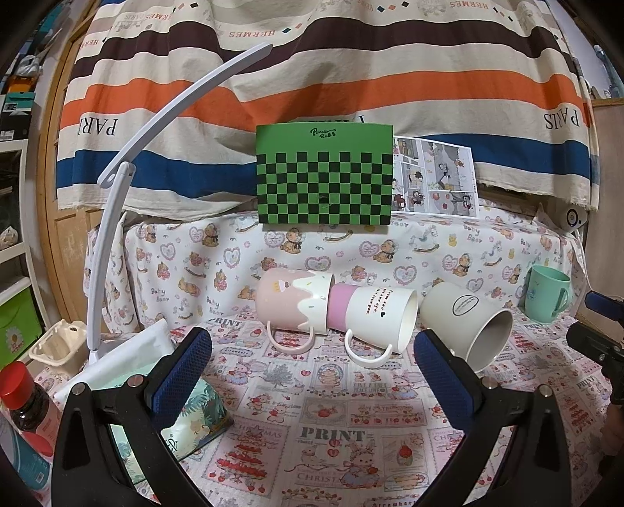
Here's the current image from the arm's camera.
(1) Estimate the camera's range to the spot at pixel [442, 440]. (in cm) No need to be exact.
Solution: 14 cm
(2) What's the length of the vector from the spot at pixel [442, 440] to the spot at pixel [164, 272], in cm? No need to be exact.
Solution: 46 cm
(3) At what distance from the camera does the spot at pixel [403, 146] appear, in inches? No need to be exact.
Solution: 16 in
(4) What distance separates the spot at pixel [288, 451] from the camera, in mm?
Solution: 145 mm
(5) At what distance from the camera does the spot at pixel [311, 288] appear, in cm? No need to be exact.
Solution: 28 cm
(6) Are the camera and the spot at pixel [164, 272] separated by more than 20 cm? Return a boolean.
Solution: true
